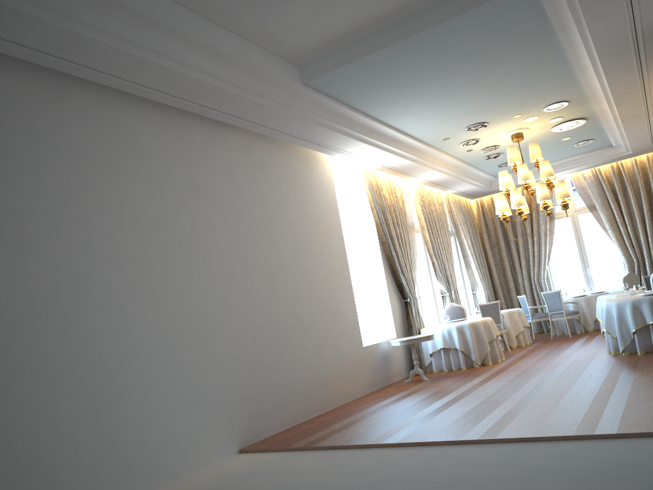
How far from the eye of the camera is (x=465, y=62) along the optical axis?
7473 mm

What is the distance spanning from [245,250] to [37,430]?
3446mm

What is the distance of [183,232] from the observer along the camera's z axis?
21.7 feet

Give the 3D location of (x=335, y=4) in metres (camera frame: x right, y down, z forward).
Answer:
(0.09, -2.55, 6.00)

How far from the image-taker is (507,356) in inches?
446

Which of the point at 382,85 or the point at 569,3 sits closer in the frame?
the point at 569,3

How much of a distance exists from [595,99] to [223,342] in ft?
24.9

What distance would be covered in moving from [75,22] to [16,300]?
240 cm

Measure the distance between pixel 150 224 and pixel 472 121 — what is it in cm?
623

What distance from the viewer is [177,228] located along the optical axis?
6563 millimetres

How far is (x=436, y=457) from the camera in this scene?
4.98 metres

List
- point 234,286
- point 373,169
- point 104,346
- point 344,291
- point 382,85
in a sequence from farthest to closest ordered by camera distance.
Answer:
point 373,169 → point 344,291 → point 382,85 → point 234,286 → point 104,346

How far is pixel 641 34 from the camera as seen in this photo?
22.6ft

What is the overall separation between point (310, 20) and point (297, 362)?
4.48 m

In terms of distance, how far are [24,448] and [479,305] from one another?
9628mm

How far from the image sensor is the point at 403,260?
11.5 m

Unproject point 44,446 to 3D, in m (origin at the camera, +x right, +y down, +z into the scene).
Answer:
(-2.35, 1.69, 4.72)

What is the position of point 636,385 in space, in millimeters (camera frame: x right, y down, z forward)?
(3466, 1574, 6331)

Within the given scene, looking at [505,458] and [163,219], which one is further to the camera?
[163,219]

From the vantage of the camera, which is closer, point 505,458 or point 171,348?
point 505,458

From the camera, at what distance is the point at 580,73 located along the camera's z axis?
27.7 ft

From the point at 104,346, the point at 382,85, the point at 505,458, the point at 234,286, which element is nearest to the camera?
the point at 505,458

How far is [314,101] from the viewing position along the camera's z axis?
25.4 ft
